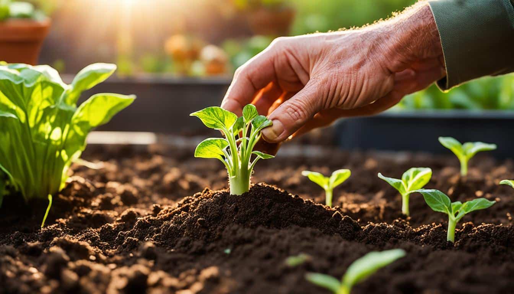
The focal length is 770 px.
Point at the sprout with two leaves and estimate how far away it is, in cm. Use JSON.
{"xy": [234, 143], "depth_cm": 80.3}
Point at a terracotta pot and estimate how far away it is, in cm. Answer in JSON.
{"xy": [271, 21], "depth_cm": 259.0}
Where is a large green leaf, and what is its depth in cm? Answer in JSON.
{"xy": [370, 265], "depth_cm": 61.3}
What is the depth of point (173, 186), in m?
1.094
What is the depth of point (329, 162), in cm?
134.2
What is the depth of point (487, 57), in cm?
93.1
